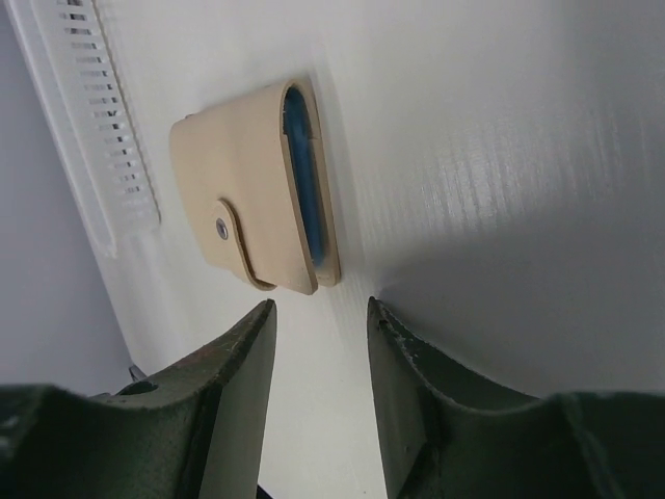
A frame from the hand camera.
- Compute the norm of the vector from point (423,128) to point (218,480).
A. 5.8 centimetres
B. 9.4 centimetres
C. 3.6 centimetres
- B
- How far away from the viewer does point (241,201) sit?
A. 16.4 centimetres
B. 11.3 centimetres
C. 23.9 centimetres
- A
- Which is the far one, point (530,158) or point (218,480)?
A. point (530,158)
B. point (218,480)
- A
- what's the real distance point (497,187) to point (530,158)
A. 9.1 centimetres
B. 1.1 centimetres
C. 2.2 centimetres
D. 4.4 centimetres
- B
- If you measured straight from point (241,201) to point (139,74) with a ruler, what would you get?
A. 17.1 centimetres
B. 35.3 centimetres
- A
